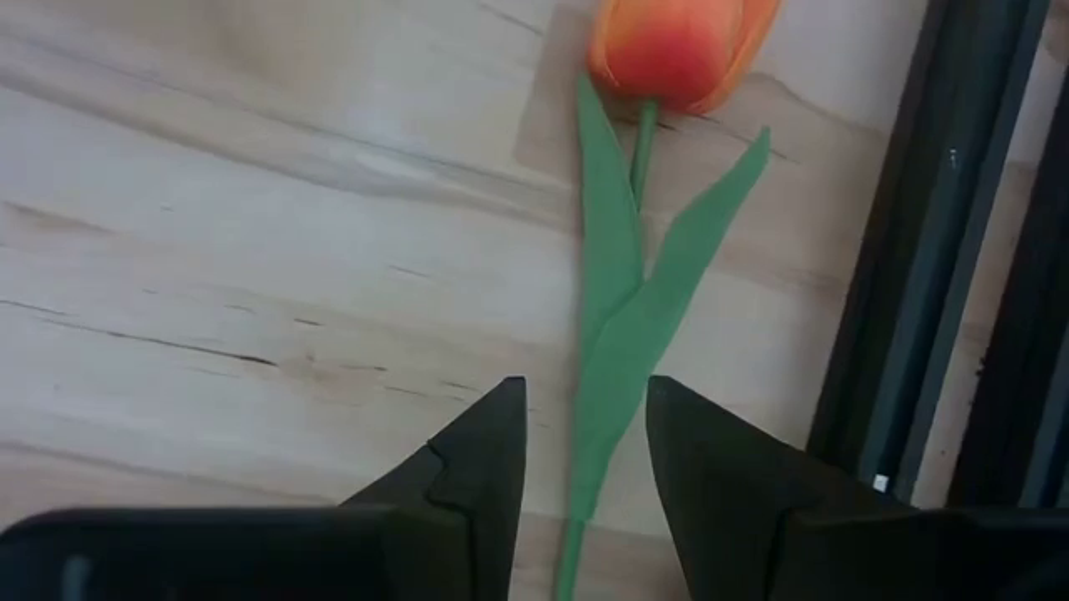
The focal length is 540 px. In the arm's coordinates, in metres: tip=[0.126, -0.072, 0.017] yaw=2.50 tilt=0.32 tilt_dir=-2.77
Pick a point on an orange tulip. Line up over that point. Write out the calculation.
Orange tulip: pixel (673, 47)
Where the gripper would land: (554, 363)
Offset right in the picture ≈ 0.022 m
Offset up in the picture ≈ 0.074 m
Picture right, in the arm's axes = (cos(yaw), sin(yaw)) = (cos(2.50), sin(2.50)) = (-0.801, 0.598)
Picture up, in the arm's axes = (-sin(yaw), cos(yaw)) = (-0.598, -0.801)
Move = offset right × picture right + offset up × picture up = 0.022 × (-0.801, 0.598) + 0.074 × (-0.598, -0.801) = (-0.062, -0.046) m
Target = tip + move = (0.126, -0.072) + (-0.062, -0.046) = (0.064, -0.118) m
Distance to move = √((-0.062)² + (-0.046)²) = 0.077 m
Already lined up (within 0.02 m)? 0.077 ≥ 0.02, so no
